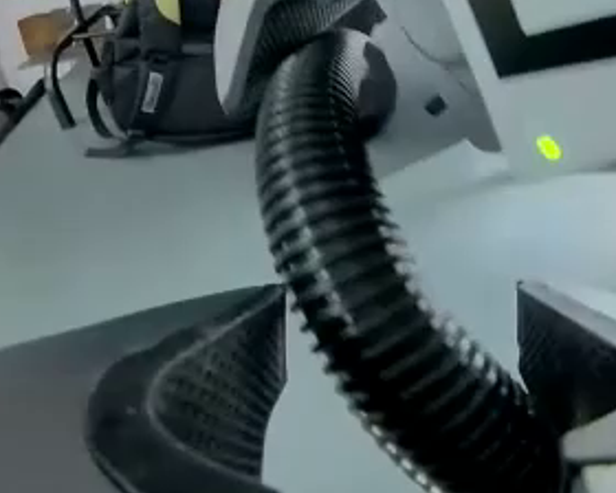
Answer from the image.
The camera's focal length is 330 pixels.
Point (x=170, y=102) — depth, in cm? Number only. 56
From where this photo was taken, how far away is point (x=205, y=240), in cm? Number only. 53
Camera-wise, point (x=595, y=207) or point (x=520, y=126), which is closer? point (x=520, y=126)
Depth check: which is nearer the camera, point (x=476, y=318) or point (x=502, y=91)? point (x=502, y=91)
In this picture, how far from the camera is point (x=282, y=417), in cm? Number only. 38
